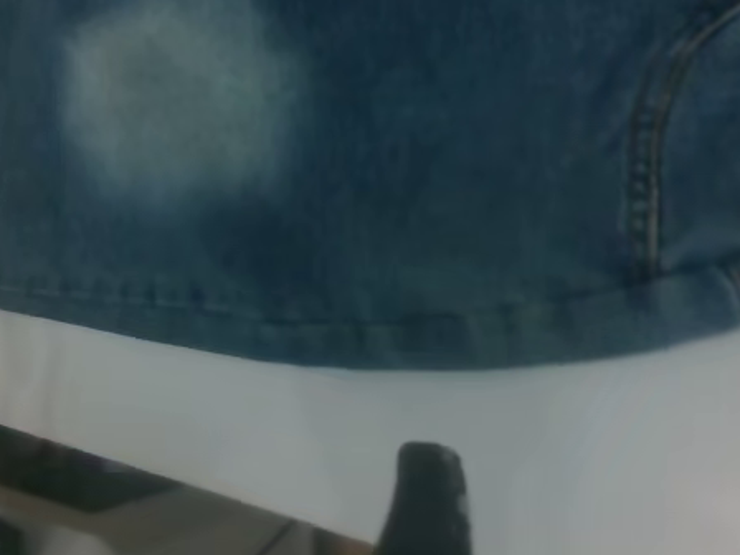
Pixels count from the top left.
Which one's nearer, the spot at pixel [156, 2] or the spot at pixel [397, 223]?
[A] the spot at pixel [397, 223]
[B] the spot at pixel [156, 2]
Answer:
A
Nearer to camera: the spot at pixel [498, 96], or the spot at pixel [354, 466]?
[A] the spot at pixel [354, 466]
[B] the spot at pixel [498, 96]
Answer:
B
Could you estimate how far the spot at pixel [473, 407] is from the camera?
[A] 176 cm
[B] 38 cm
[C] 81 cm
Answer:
B
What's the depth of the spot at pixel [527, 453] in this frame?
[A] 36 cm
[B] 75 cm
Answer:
A
